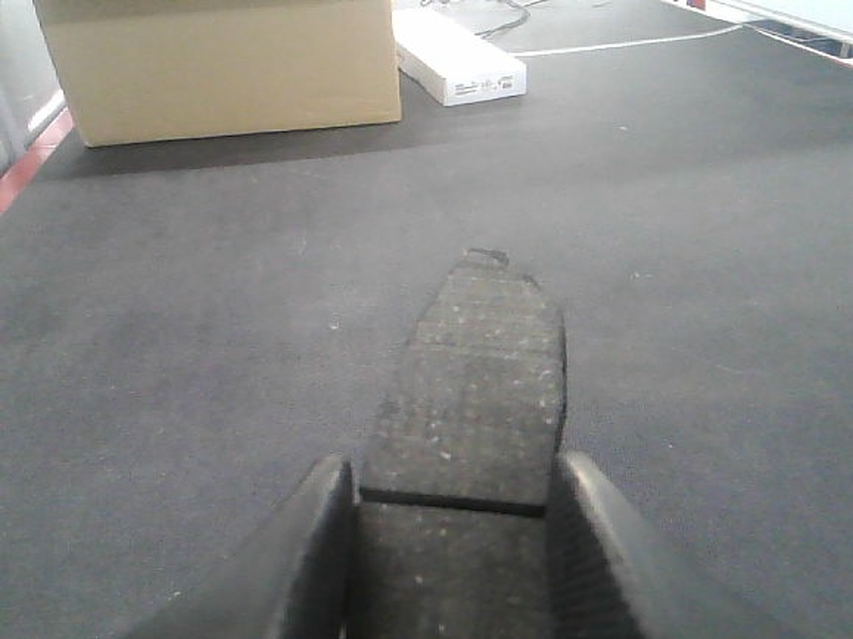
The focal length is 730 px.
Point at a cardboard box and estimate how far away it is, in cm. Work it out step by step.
Location: (152, 69)
Opposite edges: (58, 72), (397, 72)
Size in pixels = 397 - 58 = 339 px
True size ~ 44.1 cm
Distance from the camera = focal length * true size / size in pixels = 730 * 44.1 / 339 = 95.0 cm
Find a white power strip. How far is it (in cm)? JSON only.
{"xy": [460, 66], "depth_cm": 113.3}
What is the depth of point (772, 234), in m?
0.704
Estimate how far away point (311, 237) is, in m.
0.751
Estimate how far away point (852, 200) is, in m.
0.758
